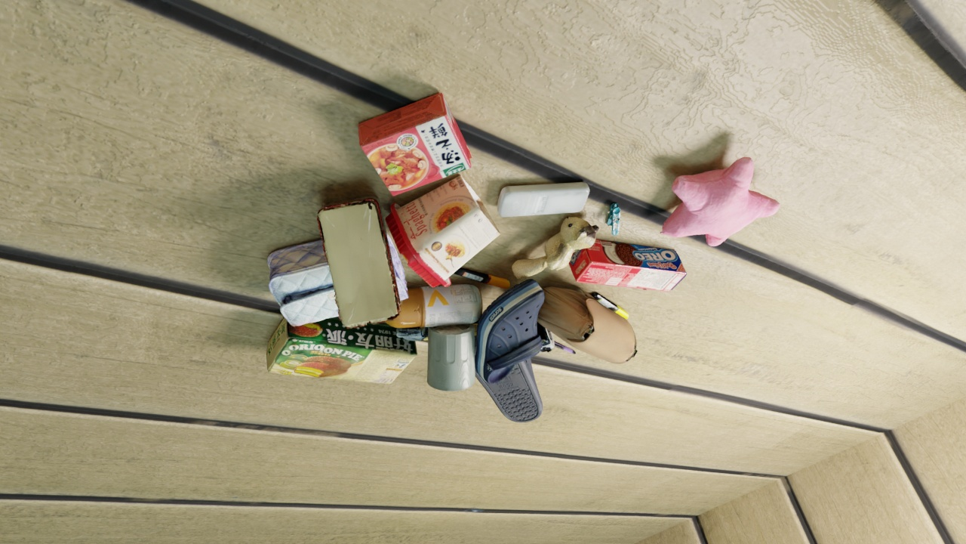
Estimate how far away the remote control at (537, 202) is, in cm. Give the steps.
Edge pixels: (497, 202), (588, 197)
Physical size parallel to the image plane ≈ 13.5 cm
Apparent size = √((588 - 497)² + (202 - 197)²) = 91 px
Focal length ≈ 690 px
Depth = focal length × physical size / apparent size = 690 × 13.5 / 91 = 102.4 cm
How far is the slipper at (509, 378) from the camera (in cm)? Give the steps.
Edge pixels: (528, 340), (528, 422)
Physical size parallel to the image plane ≈ 16.2 cm
Apparent size = 422 - 340 = 82 px
Depth = focal length × physical size / apparent size = 690 × 16.2 / 82 = 136.3 cm
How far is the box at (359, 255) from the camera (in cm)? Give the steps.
Edge pixels: (348, 202), (375, 323)
Physical size parallel to the image plane ≈ 16.8 cm
Apparent size = √((375 - 348)² + (323 - 202)²) = 124 px
Depth = focal length × physical size / apparent size = 690 × 16.8 / 124 = 93.5 cm
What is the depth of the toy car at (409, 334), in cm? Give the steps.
Edge pixels: (395, 334), (427, 334)
Physical size parallel to the image plane ≈ 5.6 cm
Apparent size = 427 - 395 = 32 px
Depth = focal length × physical size / apparent size = 690 × 5.6 / 32 = 120.7 cm
